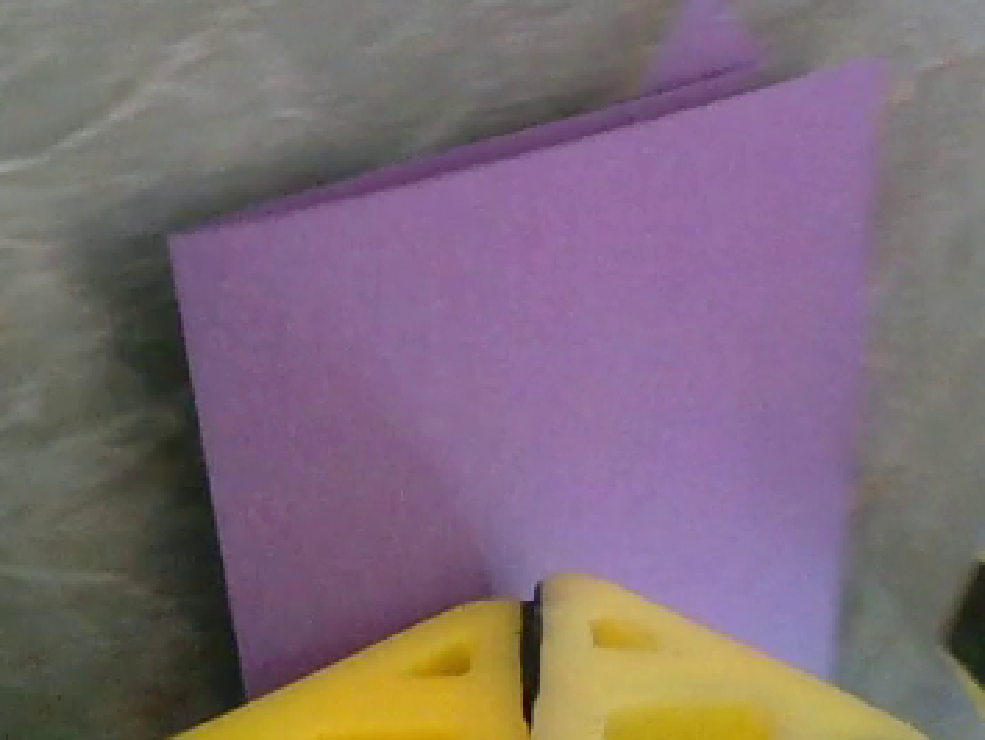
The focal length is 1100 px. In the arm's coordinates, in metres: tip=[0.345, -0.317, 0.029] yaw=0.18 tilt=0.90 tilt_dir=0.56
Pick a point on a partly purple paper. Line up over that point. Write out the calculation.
Partly purple paper: at (499, 365)
Spot straight below the gripper: (441, 592)
Gap right in the picture ~ 0.000 m
Gap up in the picture ~ 0.023 m
Picture right, in the arm's axes = (cos(yaw), sin(yaw)) = (cos(0.18), sin(0.18)) = (0.984, 0.179)
Picture up, in the arm's axes = (-sin(yaw), cos(yaw)) = (-0.179, 0.984)
Move = gap right * picture right + gap up * picture up = 0.000 * (0.984, 0.179) + 0.023 * (-0.179, 0.984) = (-0.004, 0.023) m
Target = tip + move = (0.345, -0.317) + (-0.004, 0.023) = (0.341, -0.294) m
Length of the move = sqrt((-0.004)**2 + 0.023**2) = 0.023 m
Lined up already (within 0.02 m)? 0.023 >= 0.02, so no
